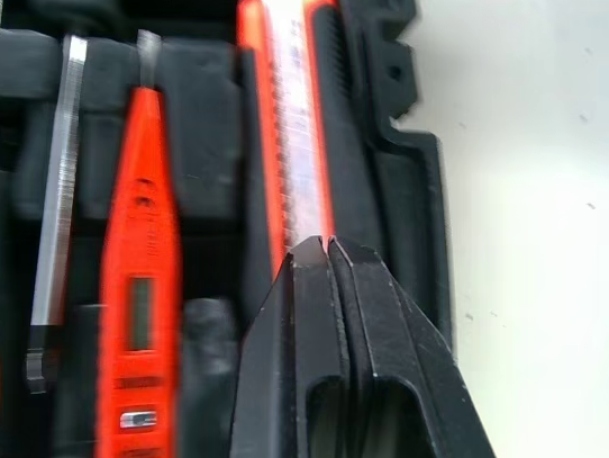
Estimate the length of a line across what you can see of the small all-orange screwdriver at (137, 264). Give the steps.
Real size ≈ 1.7 cm
Endpoints: (103, 263), (180, 266)
Size in pixels = √((180 - 103)² + (266 - 263)²) = 77 px
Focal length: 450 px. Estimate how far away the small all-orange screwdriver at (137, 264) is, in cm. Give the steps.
Distance from the camera = focal length × real size / size in pixels = 450 × 1.7 / 77 = 9.9 cm
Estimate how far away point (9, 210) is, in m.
0.107
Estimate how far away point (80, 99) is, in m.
0.112
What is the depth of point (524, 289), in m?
0.140
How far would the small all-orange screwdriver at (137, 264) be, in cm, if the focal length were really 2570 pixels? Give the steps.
Distance from the camera = focal length × real size / size in pixels = 2570 × 1.7 / 77 = 56.7 cm
